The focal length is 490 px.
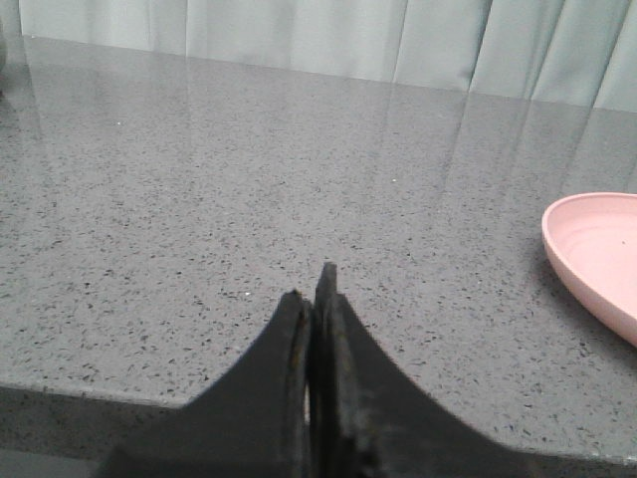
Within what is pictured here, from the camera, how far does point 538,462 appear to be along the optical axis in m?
0.18

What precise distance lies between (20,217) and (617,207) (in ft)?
1.26

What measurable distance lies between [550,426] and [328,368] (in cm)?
13.8

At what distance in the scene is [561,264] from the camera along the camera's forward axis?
0.814 ft

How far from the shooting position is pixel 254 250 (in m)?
0.28

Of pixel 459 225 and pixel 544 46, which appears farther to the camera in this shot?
pixel 544 46

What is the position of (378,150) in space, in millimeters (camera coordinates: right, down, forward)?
(56, -62, 461)

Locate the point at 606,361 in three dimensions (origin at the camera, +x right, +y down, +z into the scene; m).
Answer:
(0.131, 0.066, 0.224)

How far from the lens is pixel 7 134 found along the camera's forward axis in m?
0.40

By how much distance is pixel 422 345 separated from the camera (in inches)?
8.77

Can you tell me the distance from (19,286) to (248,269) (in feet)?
0.35

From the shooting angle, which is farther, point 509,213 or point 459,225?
point 509,213

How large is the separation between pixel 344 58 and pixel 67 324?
62.7 cm

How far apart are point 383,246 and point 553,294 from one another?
9.7cm

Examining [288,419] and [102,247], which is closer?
[288,419]

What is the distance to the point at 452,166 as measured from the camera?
0.44 m

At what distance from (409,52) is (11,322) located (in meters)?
0.66

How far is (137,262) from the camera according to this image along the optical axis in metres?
0.26

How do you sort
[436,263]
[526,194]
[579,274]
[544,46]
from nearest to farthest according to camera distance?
1. [579,274]
2. [436,263]
3. [526,194]
4. [544,46]

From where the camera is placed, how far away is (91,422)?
0.603ft

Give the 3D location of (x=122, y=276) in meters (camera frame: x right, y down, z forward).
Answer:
(-0.098, 0.030, 0.245)

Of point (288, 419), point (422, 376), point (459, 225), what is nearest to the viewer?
point (288, 419)

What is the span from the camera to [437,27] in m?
0.72
